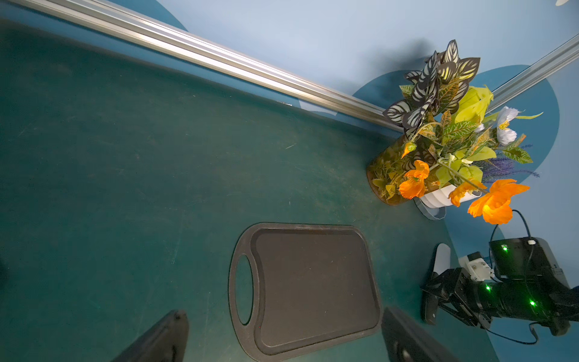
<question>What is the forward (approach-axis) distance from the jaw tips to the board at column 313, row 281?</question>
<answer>roughly 201 millimeters</answer>
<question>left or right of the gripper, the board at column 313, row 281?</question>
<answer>right</answer>
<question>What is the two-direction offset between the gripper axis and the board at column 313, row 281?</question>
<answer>right: 49 millimeters, down: 220 millimeters</answer>
